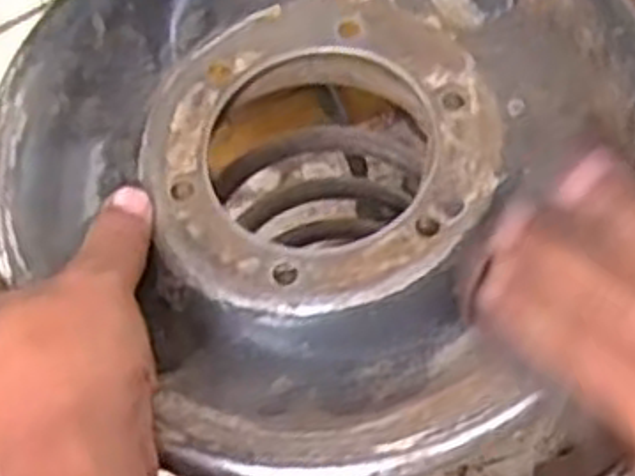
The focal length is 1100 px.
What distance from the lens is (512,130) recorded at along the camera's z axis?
42.7 centimetres

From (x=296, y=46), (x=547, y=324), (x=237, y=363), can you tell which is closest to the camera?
(x=547, y=324)

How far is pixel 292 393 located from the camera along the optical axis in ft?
1.33

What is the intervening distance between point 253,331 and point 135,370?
0.188 ft

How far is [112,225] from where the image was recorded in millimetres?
414

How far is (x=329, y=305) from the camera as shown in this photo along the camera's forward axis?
0.41 metres

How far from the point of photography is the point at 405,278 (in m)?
0.41

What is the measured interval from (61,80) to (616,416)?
26.6 cm

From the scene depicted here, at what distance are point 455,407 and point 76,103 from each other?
212 millimetres

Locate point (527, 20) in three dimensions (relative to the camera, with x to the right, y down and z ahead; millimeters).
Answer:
(86, -89, 447)

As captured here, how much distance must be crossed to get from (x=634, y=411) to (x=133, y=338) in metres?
0.17

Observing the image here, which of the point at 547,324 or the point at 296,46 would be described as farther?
the point at 296,46

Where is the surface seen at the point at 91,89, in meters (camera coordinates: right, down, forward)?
(-0.097, -0.064, 0.476)

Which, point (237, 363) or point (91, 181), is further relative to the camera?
point (91, 181)

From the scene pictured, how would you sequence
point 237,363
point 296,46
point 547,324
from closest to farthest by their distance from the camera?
point 547,324
point 237,363
point 296,46

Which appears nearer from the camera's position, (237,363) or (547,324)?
(547,324)

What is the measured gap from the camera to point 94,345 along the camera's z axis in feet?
1.18

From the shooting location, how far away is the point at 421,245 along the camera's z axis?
411 millimetres

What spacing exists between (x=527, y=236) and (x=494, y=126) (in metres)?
0.06

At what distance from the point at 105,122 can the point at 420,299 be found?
0.16 meters

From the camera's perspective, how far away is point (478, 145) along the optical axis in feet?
1.40

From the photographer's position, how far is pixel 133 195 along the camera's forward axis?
16.88 inches

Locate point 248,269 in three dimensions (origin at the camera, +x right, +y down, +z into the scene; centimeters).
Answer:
(-2.6, 1.2, 41.6)
